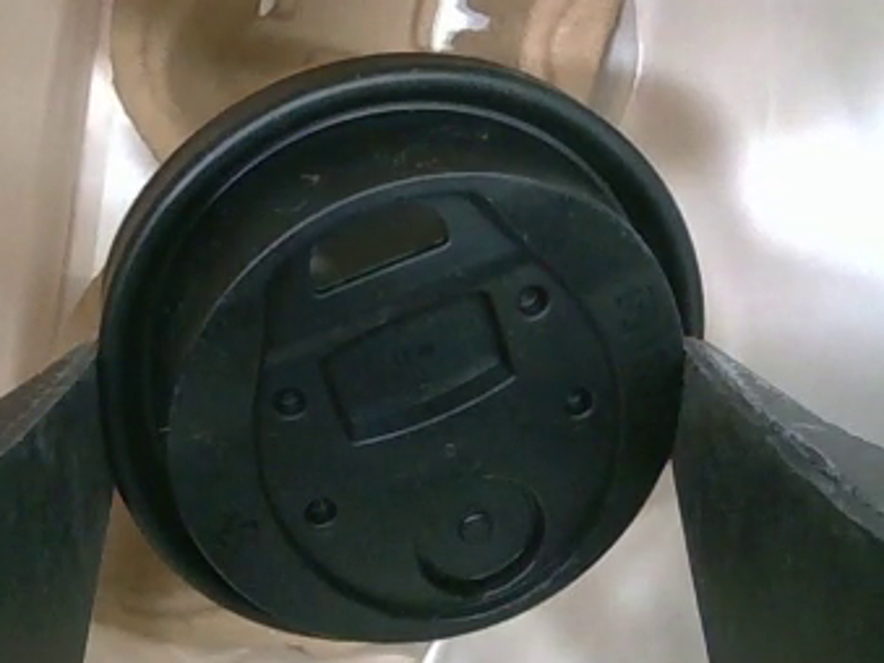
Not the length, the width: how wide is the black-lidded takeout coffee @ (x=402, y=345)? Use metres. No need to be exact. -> It measures about 0.08 m.
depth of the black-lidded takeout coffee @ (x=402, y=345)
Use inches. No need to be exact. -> Looks like 5 in.
